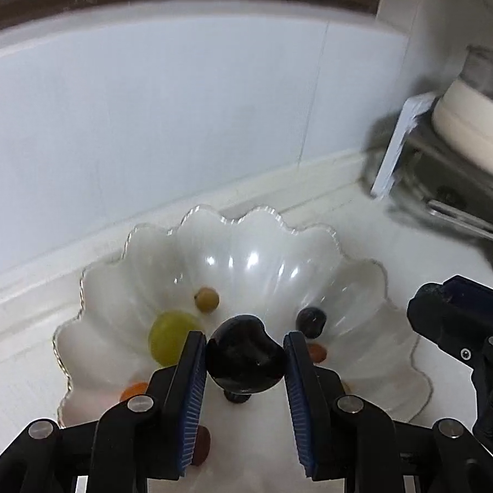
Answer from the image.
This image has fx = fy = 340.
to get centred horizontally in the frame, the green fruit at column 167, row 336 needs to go right.
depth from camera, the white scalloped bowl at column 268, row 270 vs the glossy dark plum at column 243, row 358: farther
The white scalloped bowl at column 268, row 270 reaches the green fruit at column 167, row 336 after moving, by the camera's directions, 8.2 cm to the left, 4.8 cm down and 8.1 cm back.
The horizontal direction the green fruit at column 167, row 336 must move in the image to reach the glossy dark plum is right.
